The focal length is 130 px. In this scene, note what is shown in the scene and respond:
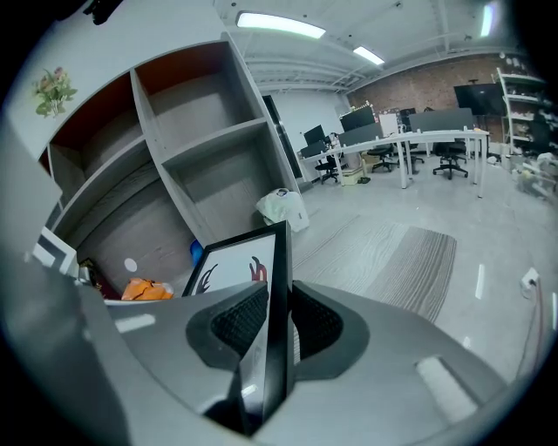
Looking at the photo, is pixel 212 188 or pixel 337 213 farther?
pixel 212 188

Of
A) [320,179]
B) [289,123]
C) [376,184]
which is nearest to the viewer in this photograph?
[376,184]

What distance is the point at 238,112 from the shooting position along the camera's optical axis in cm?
33.2

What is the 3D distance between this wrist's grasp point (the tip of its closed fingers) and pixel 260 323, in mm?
39

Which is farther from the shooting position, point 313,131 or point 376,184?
point 313,131

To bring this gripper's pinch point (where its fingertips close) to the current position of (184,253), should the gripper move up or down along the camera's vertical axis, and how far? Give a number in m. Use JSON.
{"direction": "down", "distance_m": 0.058}

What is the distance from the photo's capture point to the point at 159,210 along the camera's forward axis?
0.299 meters

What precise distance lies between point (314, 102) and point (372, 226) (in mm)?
4612

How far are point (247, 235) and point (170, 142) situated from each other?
0.363 m

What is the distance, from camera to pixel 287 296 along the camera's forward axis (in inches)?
4.21

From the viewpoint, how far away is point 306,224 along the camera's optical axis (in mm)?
315

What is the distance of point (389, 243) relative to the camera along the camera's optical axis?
6.81 inches

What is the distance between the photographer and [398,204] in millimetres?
1296

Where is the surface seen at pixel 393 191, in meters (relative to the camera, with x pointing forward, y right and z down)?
(1.593, 1.710, -0.403)

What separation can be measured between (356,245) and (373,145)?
219.0 cm

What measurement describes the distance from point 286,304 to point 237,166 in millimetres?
383

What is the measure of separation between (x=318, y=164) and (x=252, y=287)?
3.961m

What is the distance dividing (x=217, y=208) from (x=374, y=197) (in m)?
2.081

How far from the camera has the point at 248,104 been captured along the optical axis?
279mm

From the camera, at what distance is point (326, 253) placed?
21.9cm

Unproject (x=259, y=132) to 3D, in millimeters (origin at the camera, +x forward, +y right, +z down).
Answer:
(316, -54, -229)

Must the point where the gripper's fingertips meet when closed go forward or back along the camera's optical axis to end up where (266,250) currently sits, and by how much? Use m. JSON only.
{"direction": "forward", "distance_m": 0.038}

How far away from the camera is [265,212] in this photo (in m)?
0.322

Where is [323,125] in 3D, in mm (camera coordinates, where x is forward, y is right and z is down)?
(3388, 1340, -2815)

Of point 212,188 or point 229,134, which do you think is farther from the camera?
point 212,188

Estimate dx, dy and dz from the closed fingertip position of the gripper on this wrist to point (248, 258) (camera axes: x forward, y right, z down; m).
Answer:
(0.041, -0.029, -0.006)

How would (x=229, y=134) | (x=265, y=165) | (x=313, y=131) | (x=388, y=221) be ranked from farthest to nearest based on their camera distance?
(x=313, y=131), (x=265, y=165), (x=229, y=134), (x=388, y=221)
